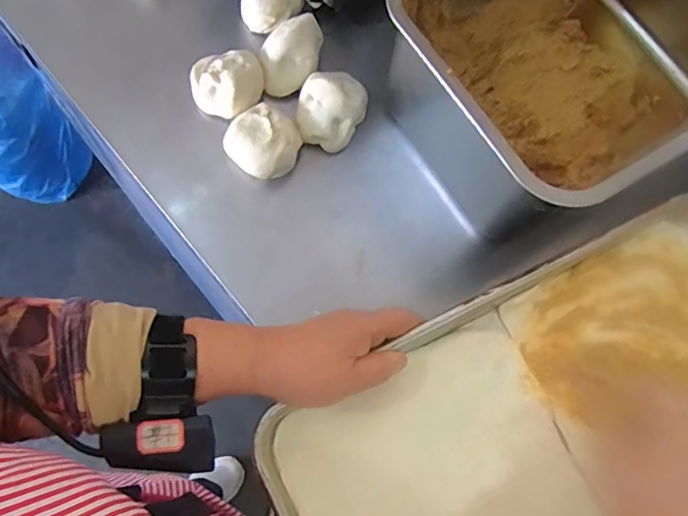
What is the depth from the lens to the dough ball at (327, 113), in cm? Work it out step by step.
Edge pixels: (331, 71), (331, 155)
Real span across the line of sight ≈ 8.9 cm
Apparent span = 155 − 71 = 84 px
Focal length ≈ 530 px
Depth = focal length × real span / apparent span = 530 × 8.9 / 84 = 56.2 cm
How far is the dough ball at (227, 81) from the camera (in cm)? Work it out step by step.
Edge pixels: (190, 85), (264, 85)
Real span across the line of sight ≈ 8.2 cm
Apparent span = 264 − 190 = 74 px
Depth = focal length × real span / apparent span = 530 × 8.2 / 74 = 58.7 cm
